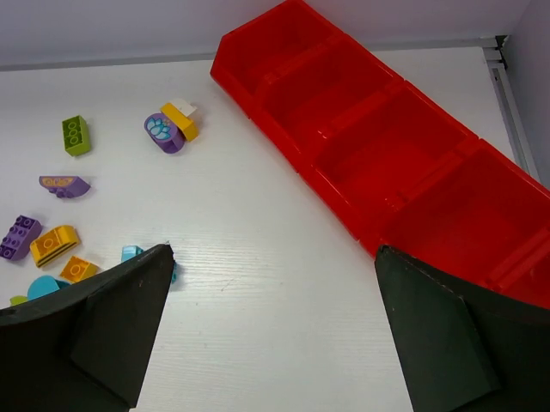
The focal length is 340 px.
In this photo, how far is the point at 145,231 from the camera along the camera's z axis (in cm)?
47.2

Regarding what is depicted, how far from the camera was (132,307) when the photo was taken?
4.37 inches

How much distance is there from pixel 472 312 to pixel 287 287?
1.150ft

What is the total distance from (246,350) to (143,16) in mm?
560

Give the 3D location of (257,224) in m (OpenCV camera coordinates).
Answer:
(-0.020, 0.027, 0.457)

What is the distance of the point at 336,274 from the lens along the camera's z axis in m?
0.416

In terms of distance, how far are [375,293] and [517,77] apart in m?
0.428

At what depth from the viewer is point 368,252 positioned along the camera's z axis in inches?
16.64

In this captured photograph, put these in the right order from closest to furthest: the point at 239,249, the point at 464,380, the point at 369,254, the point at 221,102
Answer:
the point at 464,380, the point at 369,254, the point at 239,249, the point at 221,102

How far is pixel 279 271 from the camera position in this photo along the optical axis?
426 mm

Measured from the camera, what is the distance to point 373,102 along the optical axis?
1.398 ft

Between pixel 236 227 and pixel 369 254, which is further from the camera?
pixel 236 227

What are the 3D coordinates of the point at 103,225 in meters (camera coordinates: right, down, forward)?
(-0.242, 0.030, 0.484)

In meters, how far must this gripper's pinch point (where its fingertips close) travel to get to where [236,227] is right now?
0.313

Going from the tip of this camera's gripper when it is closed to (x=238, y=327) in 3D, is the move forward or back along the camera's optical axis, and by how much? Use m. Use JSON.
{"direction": "forward", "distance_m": 0.253}

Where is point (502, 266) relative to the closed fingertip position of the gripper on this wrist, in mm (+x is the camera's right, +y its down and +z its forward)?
(222, 39, 174)

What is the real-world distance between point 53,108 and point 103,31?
0.546 ft

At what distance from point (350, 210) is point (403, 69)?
0.960ft

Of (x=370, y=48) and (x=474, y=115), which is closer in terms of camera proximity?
(x=474, y=115)

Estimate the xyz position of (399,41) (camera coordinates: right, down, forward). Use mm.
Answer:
(221, -284, 583)

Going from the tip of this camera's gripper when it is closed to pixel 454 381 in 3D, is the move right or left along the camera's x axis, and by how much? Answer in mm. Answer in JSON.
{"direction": "right", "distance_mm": 45}

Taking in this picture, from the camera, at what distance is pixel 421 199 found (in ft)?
1.248

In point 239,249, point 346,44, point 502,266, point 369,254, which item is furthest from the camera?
point 346,44

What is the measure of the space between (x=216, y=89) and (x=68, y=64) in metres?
0.331

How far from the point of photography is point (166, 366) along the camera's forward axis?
39.3 cm

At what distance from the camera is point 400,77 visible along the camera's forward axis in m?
0.435

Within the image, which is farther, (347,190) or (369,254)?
(347,190)
